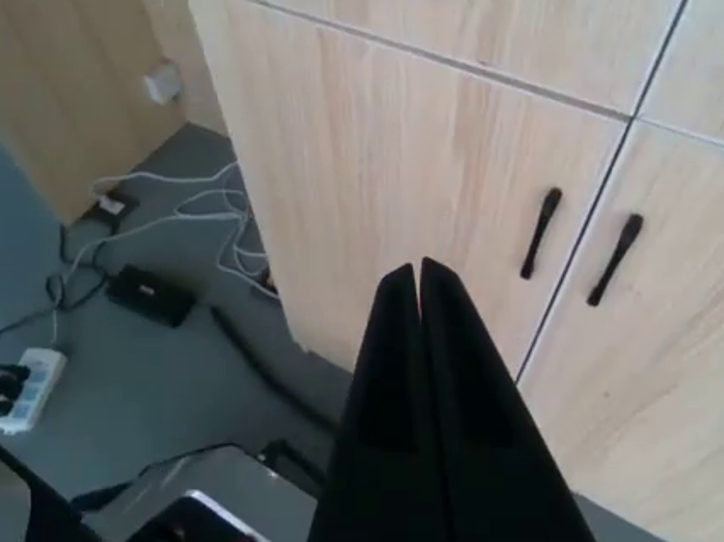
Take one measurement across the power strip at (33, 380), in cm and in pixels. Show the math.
Real size ≈ 19.4 cm
Opposite edges: (6, 434), (48, 351)
Size in pixels = √((48 - 6)² + (434 - 351)²) = 93 px
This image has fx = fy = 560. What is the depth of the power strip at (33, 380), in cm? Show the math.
Distance = focal length · real size / size in pixels = 560 · 19.4 / 93 = 116.8 cm
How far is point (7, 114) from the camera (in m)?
1.234
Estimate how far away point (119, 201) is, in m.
1.478
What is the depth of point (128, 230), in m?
1.440
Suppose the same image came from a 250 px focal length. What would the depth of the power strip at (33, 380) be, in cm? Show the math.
Distance = focal length · real size / size in pixels = 250 · 19.4 / 93 = 52.2 cm
